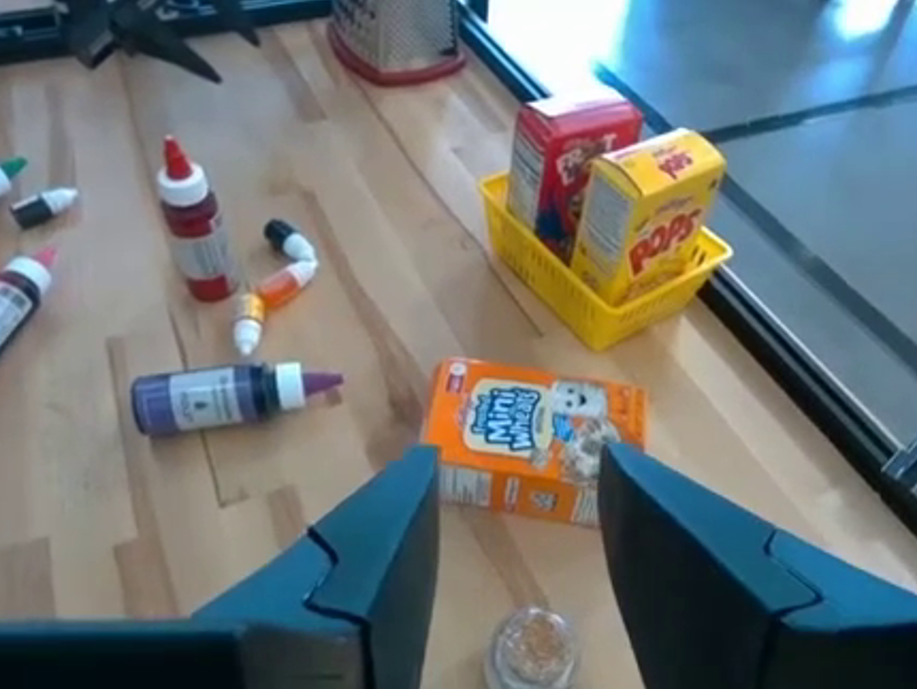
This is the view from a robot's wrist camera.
Pushing the red-bodied bottle at column 203, row 252 from its left side in the image, would it travel toward the middle or the edge of the photo? Answer: the middle
To shove the yellow basket at column 602, row 323 toward the middle of the image, which side of it do you press on, right or left? Answer: right
Which side of the photo is the red-bodied bottle at column 203, row 252 not on, left or right? Answer: right
